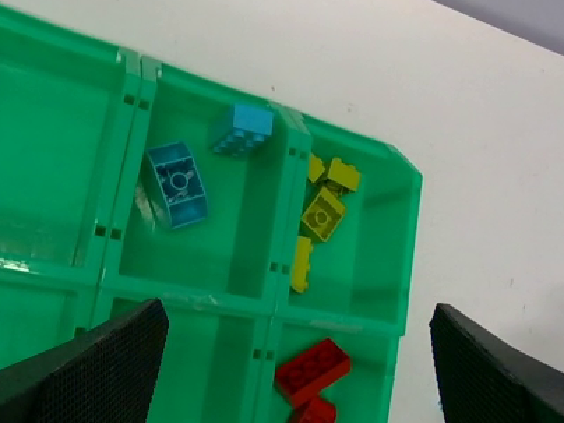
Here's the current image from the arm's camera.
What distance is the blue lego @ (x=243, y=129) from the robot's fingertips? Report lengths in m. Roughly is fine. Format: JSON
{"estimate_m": 0.28}

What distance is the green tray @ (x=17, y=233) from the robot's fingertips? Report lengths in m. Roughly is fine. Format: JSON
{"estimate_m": 0.32}

